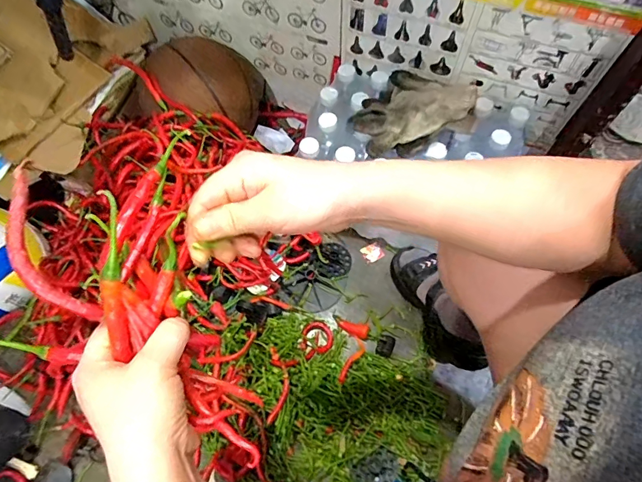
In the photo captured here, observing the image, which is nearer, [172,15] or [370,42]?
[370,42]

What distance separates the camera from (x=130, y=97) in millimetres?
833

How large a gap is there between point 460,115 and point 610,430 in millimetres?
563

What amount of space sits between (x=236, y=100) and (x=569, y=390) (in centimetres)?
73.7

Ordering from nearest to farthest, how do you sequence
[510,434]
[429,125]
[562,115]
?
[510,434] < [429,125] < [562,115]

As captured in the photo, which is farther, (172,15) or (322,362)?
(172,15)

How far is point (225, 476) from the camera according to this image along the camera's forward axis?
0.677 meters

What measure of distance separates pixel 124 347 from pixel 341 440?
1.701 ft

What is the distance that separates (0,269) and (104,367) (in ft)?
1.984

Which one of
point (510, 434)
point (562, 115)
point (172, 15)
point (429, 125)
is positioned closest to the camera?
point (510, 434)

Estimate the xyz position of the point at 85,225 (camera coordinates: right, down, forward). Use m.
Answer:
(-0.432, -0.029, 0.773)

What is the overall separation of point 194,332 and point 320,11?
0.599 metres

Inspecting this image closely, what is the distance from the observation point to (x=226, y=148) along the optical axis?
77.9cm

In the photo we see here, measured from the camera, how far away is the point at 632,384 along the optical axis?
0.192 meters

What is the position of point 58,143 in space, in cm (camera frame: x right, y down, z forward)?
(-46.6, -17.2, 74.7)

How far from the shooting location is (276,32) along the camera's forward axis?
0.792m

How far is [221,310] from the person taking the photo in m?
0.782

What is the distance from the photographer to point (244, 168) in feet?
0.874

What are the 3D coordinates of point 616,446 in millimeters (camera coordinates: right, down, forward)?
(130, 90, 184)

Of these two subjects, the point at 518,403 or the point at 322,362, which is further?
the point at 322,362

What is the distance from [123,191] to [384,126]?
0.497m

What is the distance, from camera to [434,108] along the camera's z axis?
0.649 meters

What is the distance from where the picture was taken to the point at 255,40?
826 mm
